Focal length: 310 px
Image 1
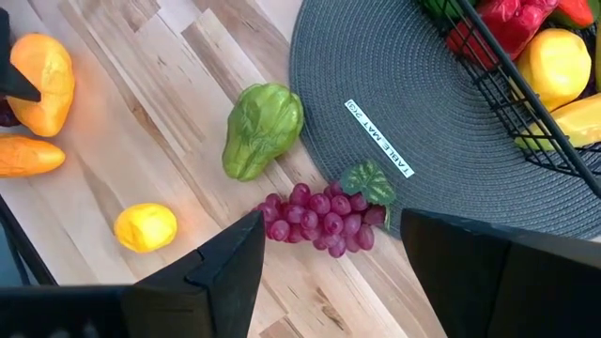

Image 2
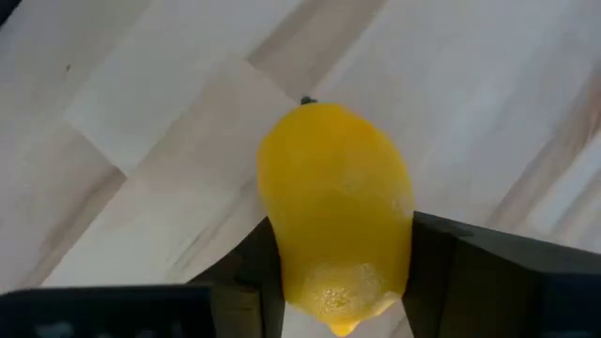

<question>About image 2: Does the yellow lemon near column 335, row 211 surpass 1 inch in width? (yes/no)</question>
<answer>Yes</answer>
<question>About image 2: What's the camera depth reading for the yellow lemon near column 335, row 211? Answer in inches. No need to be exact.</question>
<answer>3 inches</answer>
